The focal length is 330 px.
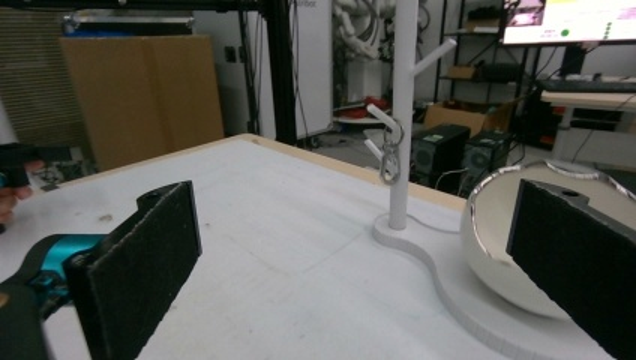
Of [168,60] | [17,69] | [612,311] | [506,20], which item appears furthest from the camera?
[17,69]

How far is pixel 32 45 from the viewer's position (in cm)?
212.0

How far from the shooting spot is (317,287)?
1.053ft

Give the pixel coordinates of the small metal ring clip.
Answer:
(389, 159)

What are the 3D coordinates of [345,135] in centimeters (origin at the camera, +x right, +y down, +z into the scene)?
(26.2, -40.6, 303.0)

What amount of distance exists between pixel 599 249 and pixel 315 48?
2.671m

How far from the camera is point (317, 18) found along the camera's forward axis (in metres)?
2.451

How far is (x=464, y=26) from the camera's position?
9.222 feet

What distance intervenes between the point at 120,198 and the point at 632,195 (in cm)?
61.8

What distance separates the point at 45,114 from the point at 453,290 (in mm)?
2887

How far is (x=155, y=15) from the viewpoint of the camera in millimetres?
2020

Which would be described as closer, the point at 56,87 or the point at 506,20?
the point at 506,20

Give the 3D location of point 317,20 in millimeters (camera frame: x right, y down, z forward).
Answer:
(-2, -1203, 2454)

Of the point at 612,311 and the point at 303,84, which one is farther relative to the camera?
the point at 303,84

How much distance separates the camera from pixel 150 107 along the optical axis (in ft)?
6.051

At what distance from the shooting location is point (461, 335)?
0.865 feet

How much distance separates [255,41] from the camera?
186.0 centimetres

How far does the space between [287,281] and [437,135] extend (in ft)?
5.130
